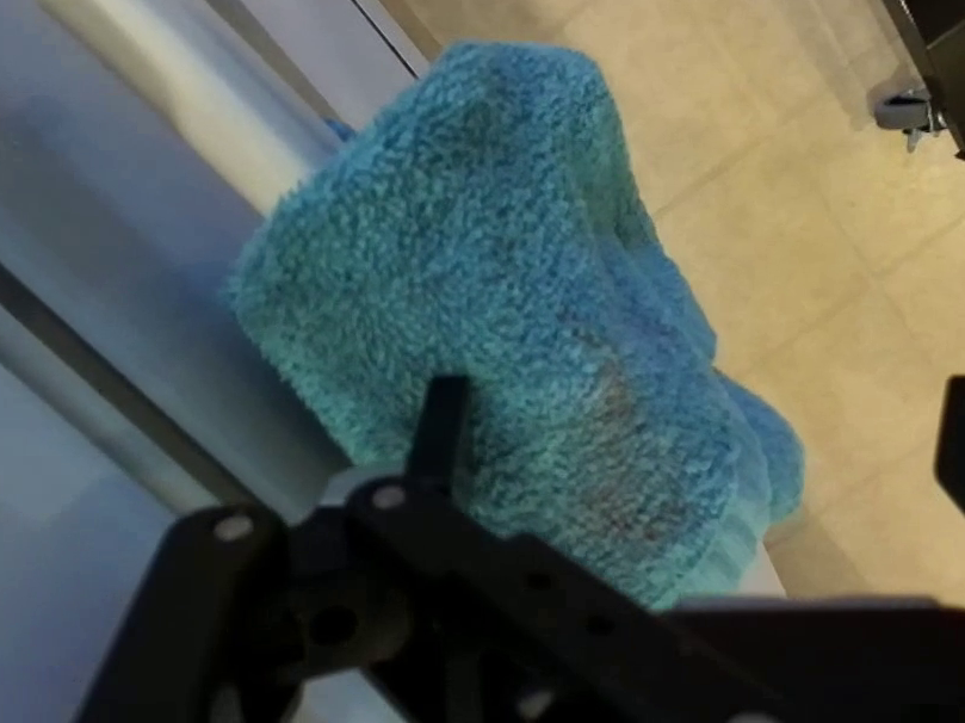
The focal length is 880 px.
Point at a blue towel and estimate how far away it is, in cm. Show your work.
Location: (461, 255)
Edge pixels: (364, 131), (738, 580)
Size in the image = √((738 − 364)² + (580 − 131)²) = 584 px
Actual size ≈ 11.1 cm
Distance = focal length × actual size ÷ size in the image = 880 × 11.1 ÷ 584 = 16.7 cm
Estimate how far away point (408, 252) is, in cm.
15.1
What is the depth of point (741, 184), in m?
0.929
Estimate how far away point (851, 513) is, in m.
1.076
